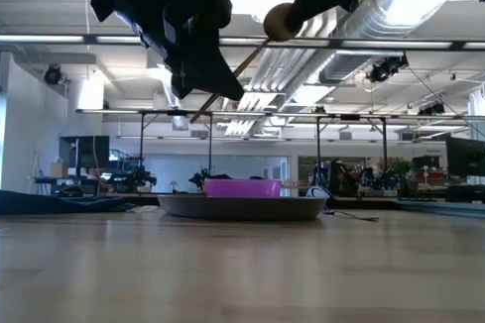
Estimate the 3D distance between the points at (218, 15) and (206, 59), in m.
0.069
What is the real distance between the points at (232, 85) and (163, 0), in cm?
13.1
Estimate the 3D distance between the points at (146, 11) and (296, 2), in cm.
18.8
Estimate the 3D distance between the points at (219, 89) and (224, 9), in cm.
10.3
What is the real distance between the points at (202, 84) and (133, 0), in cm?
12.8
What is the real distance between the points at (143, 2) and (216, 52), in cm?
10.5
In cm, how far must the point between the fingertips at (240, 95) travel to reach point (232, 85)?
1.6
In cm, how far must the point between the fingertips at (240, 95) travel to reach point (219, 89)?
2.7
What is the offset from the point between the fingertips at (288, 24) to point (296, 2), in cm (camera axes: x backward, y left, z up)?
1.6, -0.6, 2.1
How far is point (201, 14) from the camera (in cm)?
38.6
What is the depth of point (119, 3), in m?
0.392
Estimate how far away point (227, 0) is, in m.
0.388
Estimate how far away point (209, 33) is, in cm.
36.7
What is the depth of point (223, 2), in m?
0.387
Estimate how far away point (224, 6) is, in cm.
39.4
